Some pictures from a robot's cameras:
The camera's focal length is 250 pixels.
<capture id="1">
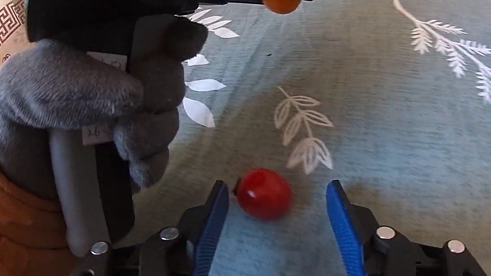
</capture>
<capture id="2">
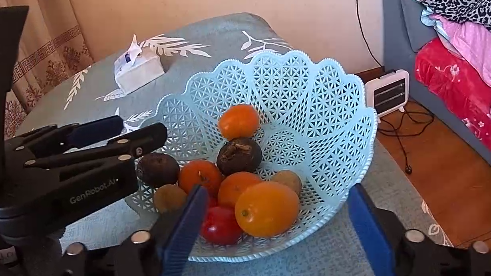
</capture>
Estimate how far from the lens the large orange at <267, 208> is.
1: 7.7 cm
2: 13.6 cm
2

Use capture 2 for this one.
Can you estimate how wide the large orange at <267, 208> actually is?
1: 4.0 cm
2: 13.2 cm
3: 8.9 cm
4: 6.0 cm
1

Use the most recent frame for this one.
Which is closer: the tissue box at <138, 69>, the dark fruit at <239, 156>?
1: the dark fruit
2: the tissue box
1

